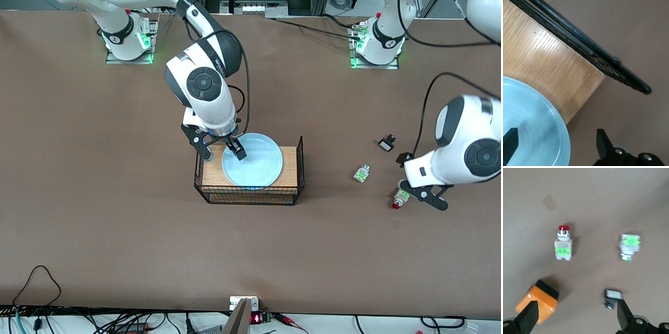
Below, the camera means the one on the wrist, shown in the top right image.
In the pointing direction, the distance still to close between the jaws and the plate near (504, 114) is 0.5 cm.
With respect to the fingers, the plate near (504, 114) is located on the left.
